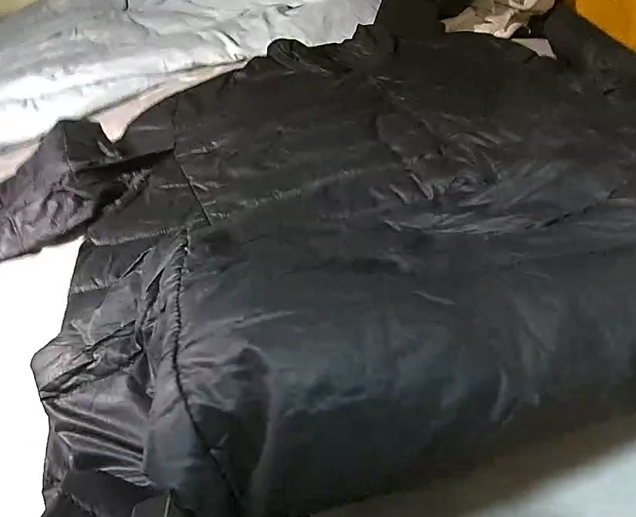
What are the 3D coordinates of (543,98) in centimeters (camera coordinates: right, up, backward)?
(22.3, 16.0, -37.5)

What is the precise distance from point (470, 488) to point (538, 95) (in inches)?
14.88

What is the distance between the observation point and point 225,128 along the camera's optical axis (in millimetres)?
389

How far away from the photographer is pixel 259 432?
97 mm

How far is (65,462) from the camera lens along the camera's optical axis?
0.394 ft

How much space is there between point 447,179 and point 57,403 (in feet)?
0.796

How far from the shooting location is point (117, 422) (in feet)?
0.414

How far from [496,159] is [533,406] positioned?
20.5 centimetres

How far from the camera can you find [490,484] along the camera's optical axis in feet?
0.456

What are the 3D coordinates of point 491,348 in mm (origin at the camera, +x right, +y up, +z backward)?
(51, -23, -122)

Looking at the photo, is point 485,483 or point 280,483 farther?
point 485,483

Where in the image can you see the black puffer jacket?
[397,269]

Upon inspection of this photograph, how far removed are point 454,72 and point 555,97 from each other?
113 millimetres

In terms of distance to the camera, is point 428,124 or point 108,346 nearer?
point 108,346

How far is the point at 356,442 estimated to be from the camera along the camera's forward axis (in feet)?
0.339

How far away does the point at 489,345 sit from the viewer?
122mm

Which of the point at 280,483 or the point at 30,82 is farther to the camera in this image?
the point at 30,82

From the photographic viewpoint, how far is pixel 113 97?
59.4 centimetres
